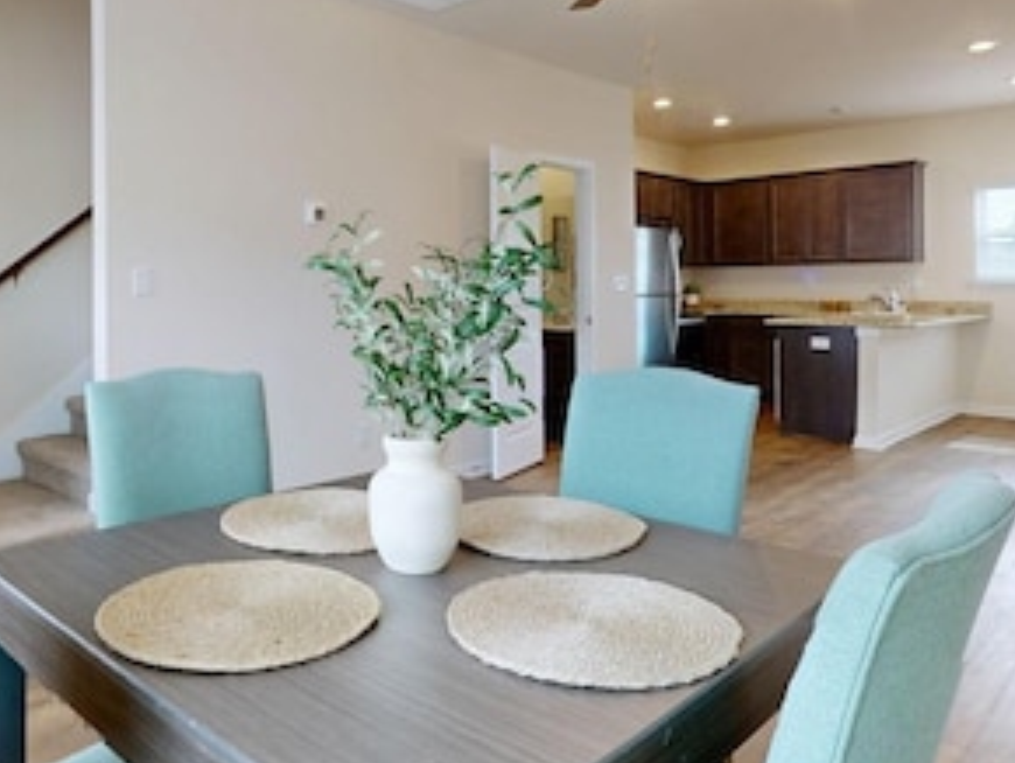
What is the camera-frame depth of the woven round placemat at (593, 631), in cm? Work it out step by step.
Edges: (443, 617), (743, 644)
Real size across the line of sight ≈ 39.5 cm
Apparent size = sqrt((743 - 443)^2 + (644 - 617)^2) = 301 px
Focal length ≈ 880 px
Distance from the camera = focal length * real size / apparent size = 880 * 39.5 / 301 = 115.5 cm
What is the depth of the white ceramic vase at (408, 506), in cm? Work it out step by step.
Edges: (415, 438), (415, 576)
Real size across the line of sight ≈ 21.6 cm
Apparent size = 576 - 438 = 138 px
Distance from the camera = focal length * real size / apparent size = 880 * 21.6 / 138 = 137.7 cm
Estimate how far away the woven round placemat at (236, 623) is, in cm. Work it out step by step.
Edges: (94, 616), (382, 616)
Real size across the line of sight ≈ 40.1 cm
Apparent size = 382 - 94 = 288 px
Distance from the camera = focal length * real size / apparent size = 880 * 40.1 / 288 = 122.5 cm
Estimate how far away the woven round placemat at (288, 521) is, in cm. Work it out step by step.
Edges: (219, 527), (369, 520)
Real size across the line of sight ≈ 28.6 cm
Apparent size = sqrt((369 - 219)^2 + (527 - 520)^2) = 150 px
Distance from the camera = focal length * real size / apparent size = 880 * 28.6 / 150 = 167.8 cm
